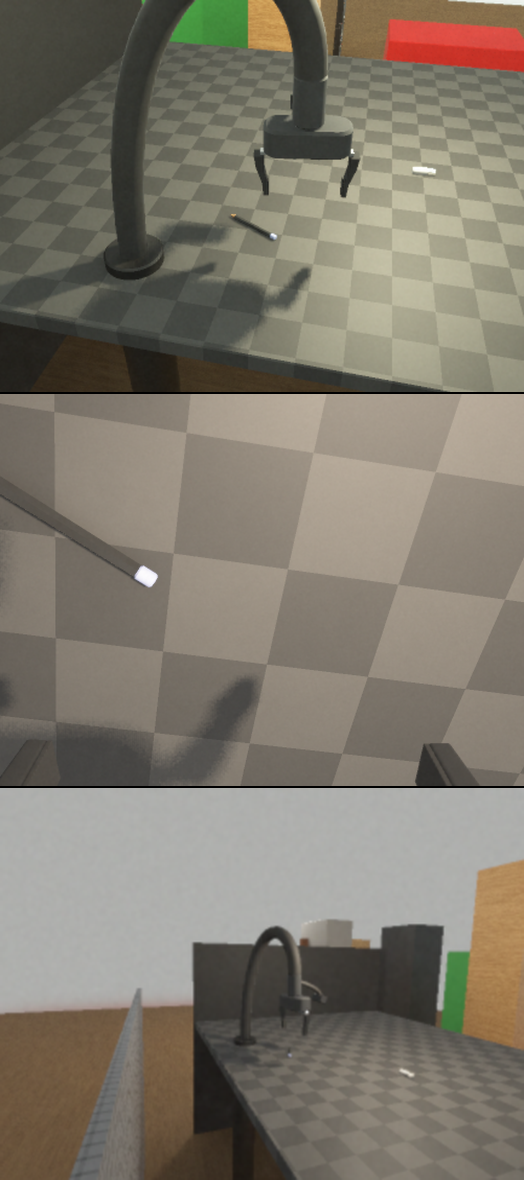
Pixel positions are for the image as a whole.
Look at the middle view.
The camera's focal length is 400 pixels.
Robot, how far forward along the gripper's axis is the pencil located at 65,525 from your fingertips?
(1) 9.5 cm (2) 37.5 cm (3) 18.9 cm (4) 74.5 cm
1
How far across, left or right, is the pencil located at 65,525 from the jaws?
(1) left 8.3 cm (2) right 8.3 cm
1
